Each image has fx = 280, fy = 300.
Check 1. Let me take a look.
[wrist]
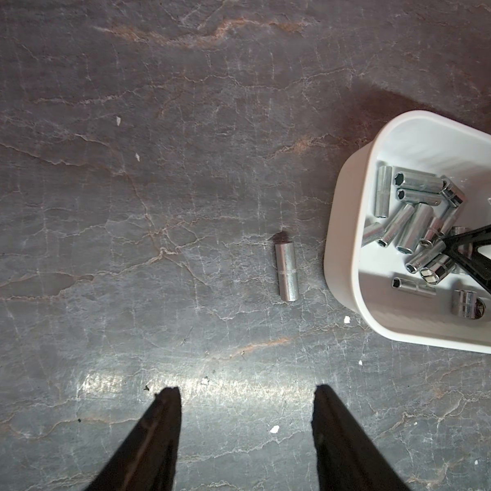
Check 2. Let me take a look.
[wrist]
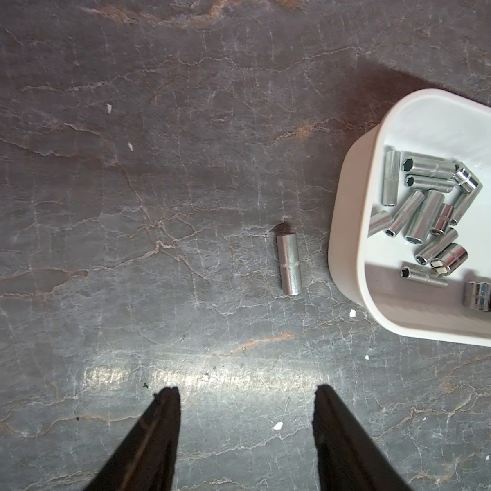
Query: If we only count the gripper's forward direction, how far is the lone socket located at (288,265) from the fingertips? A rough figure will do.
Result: 133 mm
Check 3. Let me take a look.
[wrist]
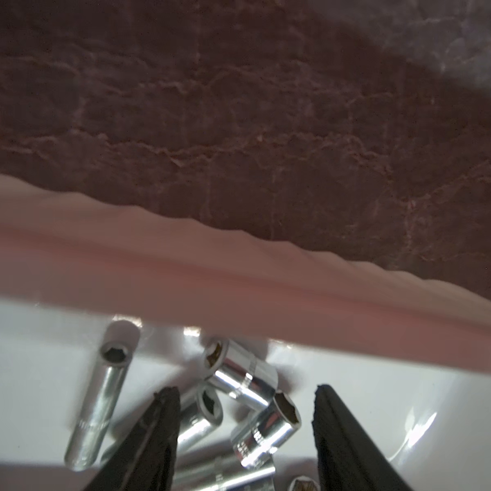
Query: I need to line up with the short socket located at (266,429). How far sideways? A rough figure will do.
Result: right by 8 mm
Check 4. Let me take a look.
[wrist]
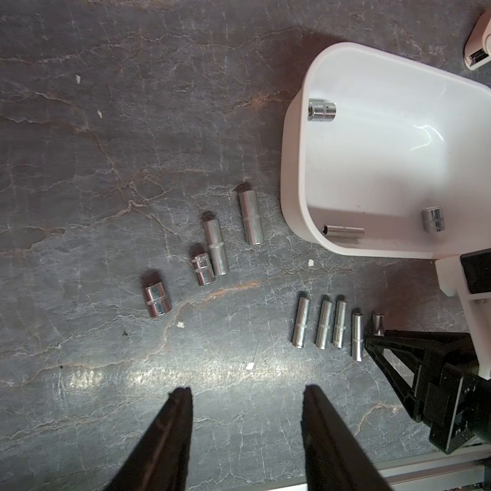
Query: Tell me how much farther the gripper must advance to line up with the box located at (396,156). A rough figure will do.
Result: 266 mm
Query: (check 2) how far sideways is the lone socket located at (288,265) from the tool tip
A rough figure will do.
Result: right by 35 mm
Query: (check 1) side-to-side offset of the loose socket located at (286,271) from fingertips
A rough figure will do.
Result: right by 35 mm
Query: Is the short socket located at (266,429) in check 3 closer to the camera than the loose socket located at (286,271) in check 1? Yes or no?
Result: yes
